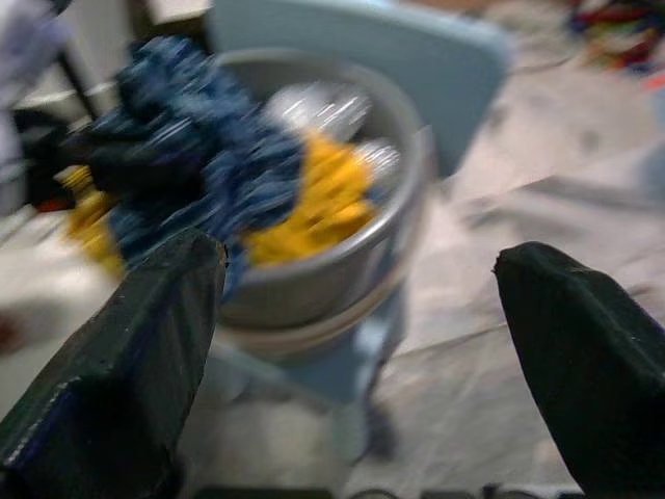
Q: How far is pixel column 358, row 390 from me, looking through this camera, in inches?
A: It's roughly 22.8 in from the lens.
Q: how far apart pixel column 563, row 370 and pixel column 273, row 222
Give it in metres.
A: Just about 0.297 m.
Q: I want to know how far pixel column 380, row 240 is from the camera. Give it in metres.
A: Approximately 0.356 m.
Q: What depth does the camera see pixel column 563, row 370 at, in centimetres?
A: 7.6 cm from the camera.
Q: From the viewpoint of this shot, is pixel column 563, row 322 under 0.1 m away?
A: Yes
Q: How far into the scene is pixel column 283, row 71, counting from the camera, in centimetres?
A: 51.2 cm.
